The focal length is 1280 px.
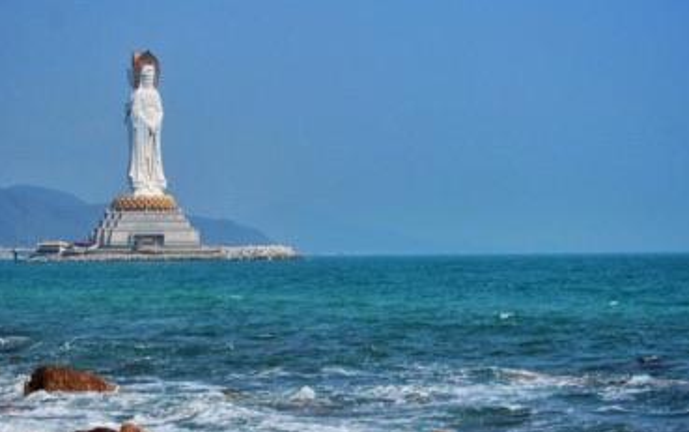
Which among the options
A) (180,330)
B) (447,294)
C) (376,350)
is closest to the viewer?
(376,350)

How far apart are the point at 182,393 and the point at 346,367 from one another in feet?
20.7

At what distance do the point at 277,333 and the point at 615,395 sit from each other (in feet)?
63.2

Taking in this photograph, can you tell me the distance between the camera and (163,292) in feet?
251

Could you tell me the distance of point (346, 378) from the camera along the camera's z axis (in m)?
28.7

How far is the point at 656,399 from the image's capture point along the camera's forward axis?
24.5m

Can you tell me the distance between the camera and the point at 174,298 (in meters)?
68.8

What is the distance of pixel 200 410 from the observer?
2313 centimetres

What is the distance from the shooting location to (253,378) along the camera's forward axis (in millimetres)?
29005

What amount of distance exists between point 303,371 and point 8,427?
430 inches

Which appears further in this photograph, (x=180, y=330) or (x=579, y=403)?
(x=180, y=330)

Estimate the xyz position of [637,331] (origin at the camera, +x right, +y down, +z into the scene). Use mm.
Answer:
(9698, 3831, 42674)

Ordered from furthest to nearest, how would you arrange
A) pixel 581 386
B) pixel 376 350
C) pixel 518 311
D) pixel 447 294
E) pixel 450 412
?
pixel 447 294
pixel 518 311
pixel 376 350
pixel 581 386
pixel 450 412

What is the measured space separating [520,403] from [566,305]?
120 feet

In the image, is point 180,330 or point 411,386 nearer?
point 411,386

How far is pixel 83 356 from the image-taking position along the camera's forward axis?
117ft

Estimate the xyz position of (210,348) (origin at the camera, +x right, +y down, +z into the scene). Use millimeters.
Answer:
(-3864, 3811, 36749)

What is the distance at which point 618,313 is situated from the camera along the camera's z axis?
53.3 m

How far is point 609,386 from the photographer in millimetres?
26636

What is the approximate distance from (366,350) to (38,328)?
16553mm

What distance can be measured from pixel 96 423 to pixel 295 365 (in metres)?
11.0

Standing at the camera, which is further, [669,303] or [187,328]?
[669,303]

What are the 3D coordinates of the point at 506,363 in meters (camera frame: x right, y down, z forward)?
(4.06, 3.69, 32.15)
